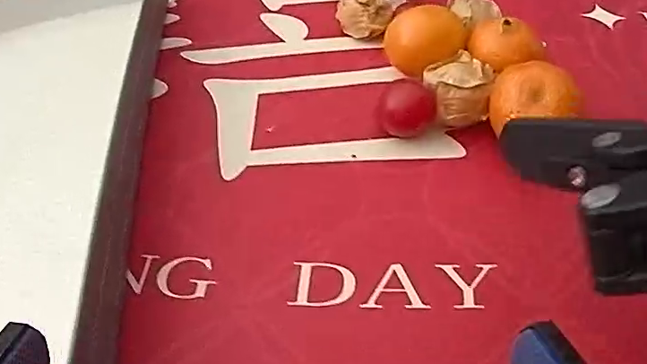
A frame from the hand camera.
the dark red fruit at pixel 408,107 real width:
2.2 centimeters
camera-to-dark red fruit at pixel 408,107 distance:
20.1 centimeters
